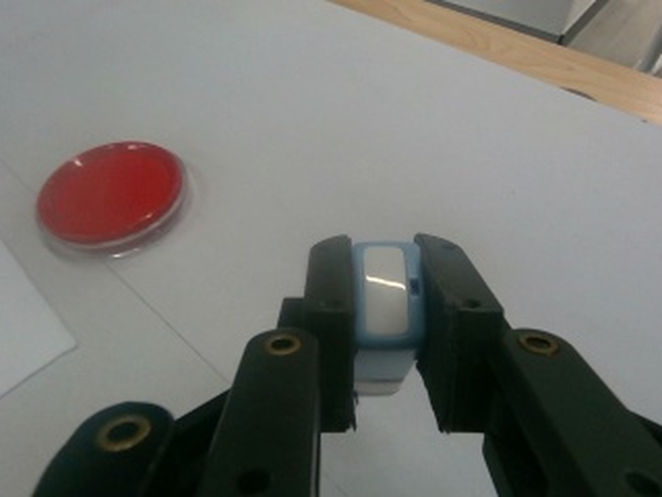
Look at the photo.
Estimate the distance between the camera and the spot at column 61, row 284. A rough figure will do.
Maybe 226 millimetres.
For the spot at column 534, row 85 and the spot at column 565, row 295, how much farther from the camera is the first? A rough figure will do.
Estimated 108 millimetres.
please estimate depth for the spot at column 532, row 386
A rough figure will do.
60 millimetres or so.
